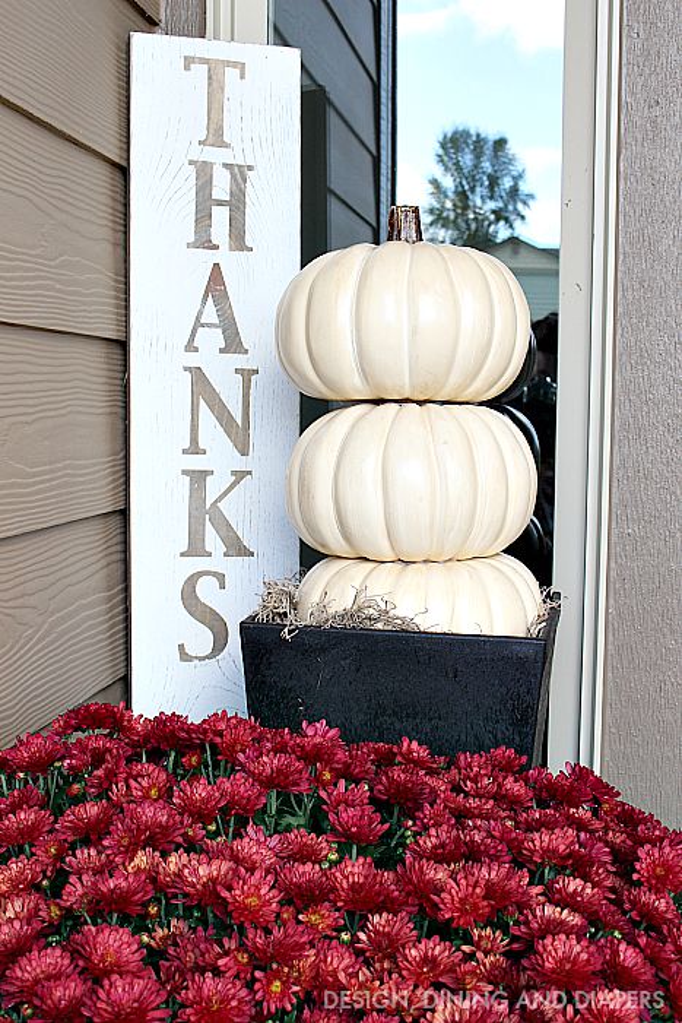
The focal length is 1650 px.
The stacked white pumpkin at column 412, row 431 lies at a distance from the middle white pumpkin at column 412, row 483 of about 0.07 metres.
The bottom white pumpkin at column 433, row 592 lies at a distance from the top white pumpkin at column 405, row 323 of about 0.33 metres.
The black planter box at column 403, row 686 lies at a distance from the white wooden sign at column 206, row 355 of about 0.72 metres.
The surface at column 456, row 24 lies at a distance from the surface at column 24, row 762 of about 1.44 metres.
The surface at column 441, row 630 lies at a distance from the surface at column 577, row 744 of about 0.67 metres.
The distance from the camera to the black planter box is 1.96 metres.
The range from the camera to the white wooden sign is 2.45 metres.
